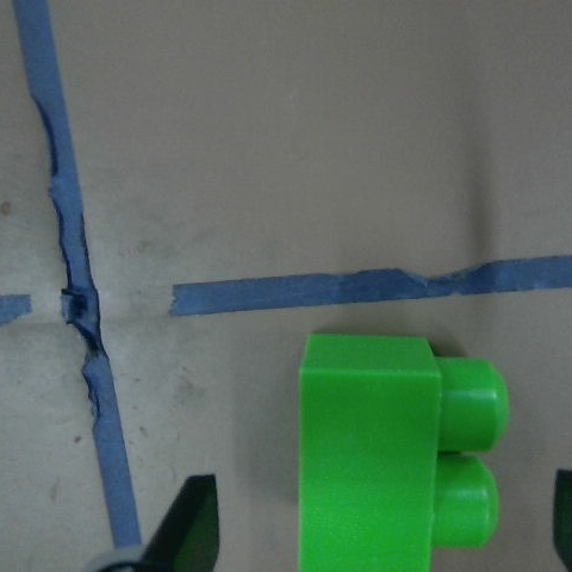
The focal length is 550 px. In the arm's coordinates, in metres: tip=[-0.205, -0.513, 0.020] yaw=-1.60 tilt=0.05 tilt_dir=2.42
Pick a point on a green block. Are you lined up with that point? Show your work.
Green block: pixel (389, 410)
Going straight down, the gripper lands at: (382, 485)
Offset right in the picture ≈ 0.001 m
Offset up in the picture ≈ 0.027 m
Picture right, in the arm's axes = (cos(yaw), sin(yaw)) = (cos(-1.60), sin(-1.60)) = (-0.029, -1.000)
Picture up, in the arm's axes = (-sin(yaw), cos(yaw)) = (1.000, -0.029)
Move = offset right × picture right + offset up × picture up = 0.001 × (-0.029, -1.000) + 0.027 × (1.000, -0.029) = (0.027, -0.002) m
New position = tip + move = (-0.205, -0.513) + (0.027, -0.002) = (-0.178, -0.515) m
Distance to move = √(0.027² + (-0.002)²) = 0.027 m
Lined up (within 0.02 m)? 0.027 ≥ 0.02, so no
